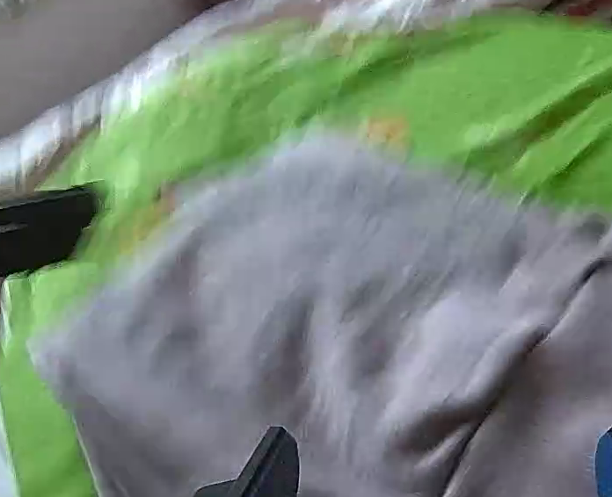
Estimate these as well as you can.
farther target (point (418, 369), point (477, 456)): Point (418, 369).
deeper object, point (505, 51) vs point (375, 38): Point (375, 38).
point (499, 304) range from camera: 15.3 cm.
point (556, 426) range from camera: 11.7 cm.
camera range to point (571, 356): 12.7 cm.
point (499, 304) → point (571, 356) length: 3.0 cm.
